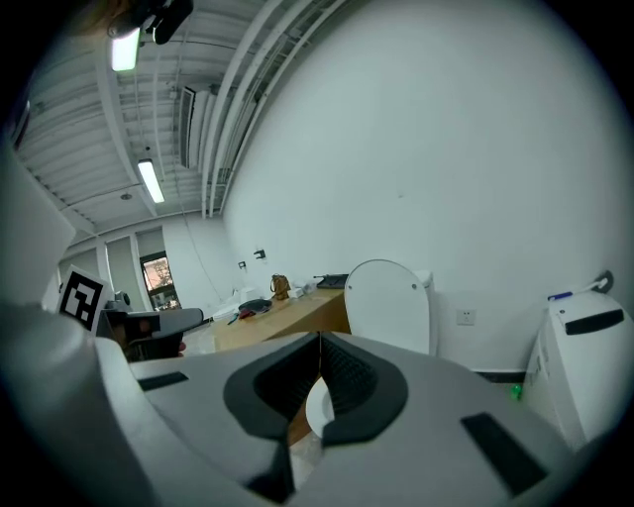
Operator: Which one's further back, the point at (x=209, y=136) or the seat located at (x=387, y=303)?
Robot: the point at (x=209, y=136)
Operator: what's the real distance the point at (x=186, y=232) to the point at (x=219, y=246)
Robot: 84.1cm
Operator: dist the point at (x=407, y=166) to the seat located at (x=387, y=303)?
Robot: 58.5cm
